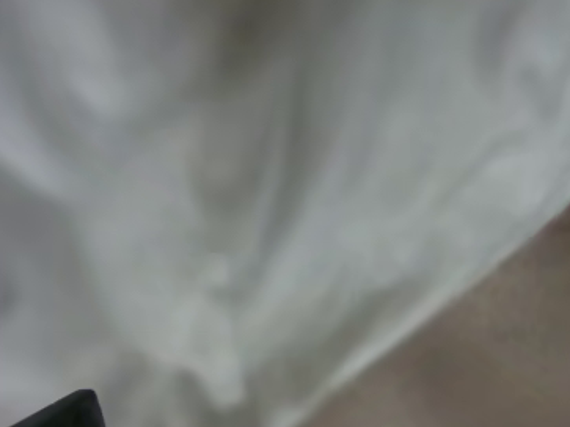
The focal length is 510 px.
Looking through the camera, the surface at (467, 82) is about 13.9 cm away.
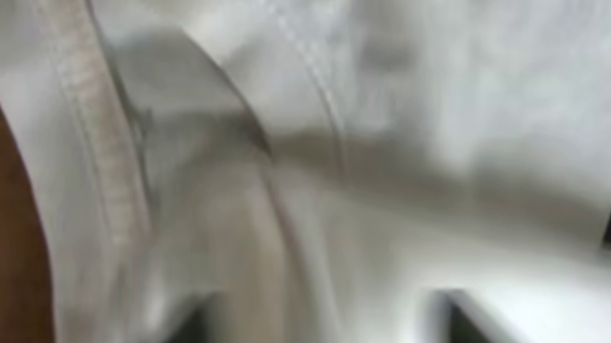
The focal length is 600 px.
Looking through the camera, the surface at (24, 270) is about 14.0 cm away.
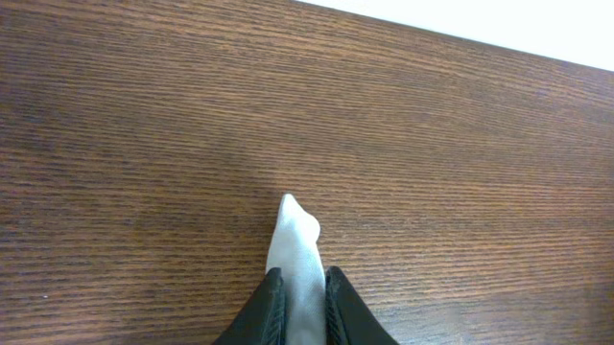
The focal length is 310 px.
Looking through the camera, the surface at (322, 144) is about 14.9 cm away.
